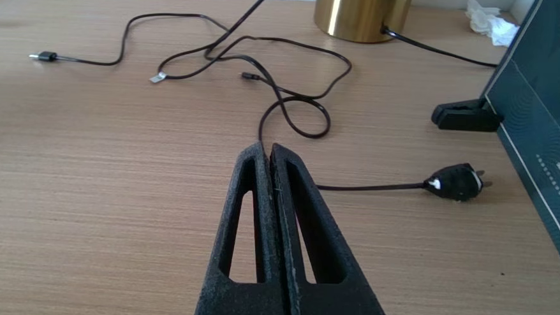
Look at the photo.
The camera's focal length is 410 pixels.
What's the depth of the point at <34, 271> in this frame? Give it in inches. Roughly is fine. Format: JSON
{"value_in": 11}
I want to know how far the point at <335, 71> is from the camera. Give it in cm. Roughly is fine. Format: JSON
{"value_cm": 50}
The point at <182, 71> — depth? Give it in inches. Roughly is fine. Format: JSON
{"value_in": 18}
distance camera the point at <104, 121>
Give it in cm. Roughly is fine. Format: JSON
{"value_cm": 40}
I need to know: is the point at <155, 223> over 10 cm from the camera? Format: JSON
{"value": true}
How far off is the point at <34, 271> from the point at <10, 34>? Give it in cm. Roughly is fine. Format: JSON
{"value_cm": 36}
